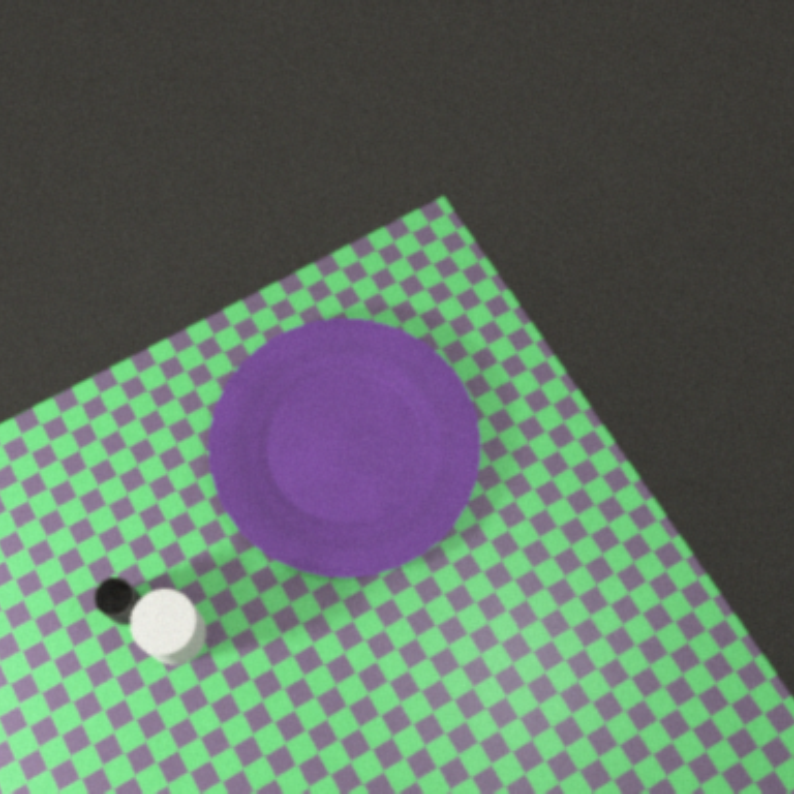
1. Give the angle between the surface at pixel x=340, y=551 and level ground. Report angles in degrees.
8
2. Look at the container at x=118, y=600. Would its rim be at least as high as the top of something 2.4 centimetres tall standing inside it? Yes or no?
Yes
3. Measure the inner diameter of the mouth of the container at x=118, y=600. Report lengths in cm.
3.0
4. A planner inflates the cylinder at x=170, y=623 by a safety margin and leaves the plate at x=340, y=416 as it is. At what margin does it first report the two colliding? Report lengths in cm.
7.0
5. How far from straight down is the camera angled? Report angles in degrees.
21
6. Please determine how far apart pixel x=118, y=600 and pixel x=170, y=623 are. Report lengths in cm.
8.0
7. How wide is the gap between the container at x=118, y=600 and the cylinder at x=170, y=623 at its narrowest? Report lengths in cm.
0.7
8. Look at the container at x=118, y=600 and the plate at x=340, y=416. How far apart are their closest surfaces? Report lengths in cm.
9.6
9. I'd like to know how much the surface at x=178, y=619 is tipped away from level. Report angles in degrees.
0
